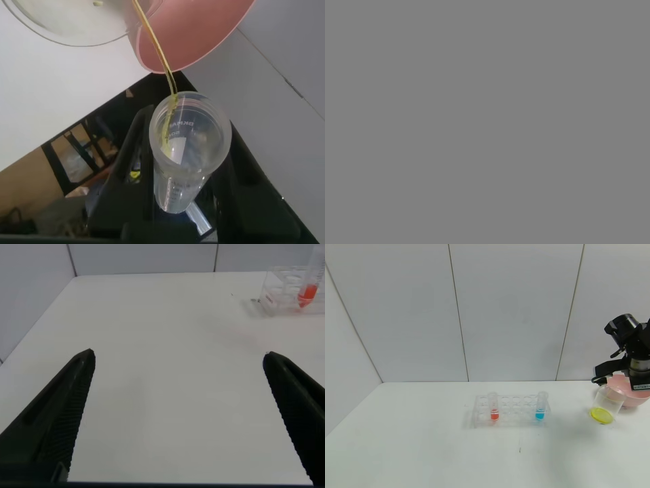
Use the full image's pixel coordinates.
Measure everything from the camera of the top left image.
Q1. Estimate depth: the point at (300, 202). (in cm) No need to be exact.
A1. About 41 cm from the camera.

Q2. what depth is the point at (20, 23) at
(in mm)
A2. I'd estimate 186 mm.

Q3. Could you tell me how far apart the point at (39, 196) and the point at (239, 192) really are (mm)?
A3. approx 2122 mm

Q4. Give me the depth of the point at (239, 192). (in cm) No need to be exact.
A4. 8 cm.

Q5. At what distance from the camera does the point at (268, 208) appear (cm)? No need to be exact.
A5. I'd estimate 7 cm.

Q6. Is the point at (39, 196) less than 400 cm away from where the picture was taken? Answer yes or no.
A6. Yes

